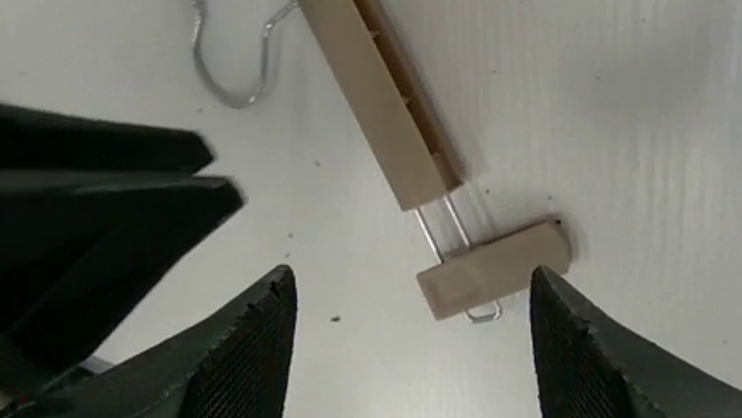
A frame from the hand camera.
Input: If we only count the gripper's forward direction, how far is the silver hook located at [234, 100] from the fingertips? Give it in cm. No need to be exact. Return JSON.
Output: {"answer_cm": 15}
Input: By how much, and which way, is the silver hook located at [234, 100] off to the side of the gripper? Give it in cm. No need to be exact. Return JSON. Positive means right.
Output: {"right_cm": -8}
